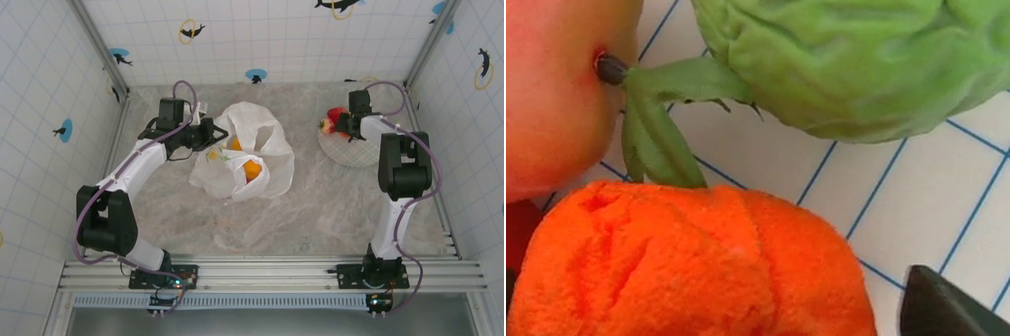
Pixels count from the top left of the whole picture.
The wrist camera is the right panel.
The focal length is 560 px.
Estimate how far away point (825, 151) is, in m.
0.122
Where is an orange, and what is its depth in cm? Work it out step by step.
Pixel: (689, 299)
Opposite edges: (511, 308), (871, 308)
Apparent span = 871 - 511 = 360 px
True span ≈ 4.5 cm
Depth = focal length · true span / apparent span = 560 · 4.5 / 360 = 7.0 cm
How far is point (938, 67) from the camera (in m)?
0.068
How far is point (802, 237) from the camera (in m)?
0.073
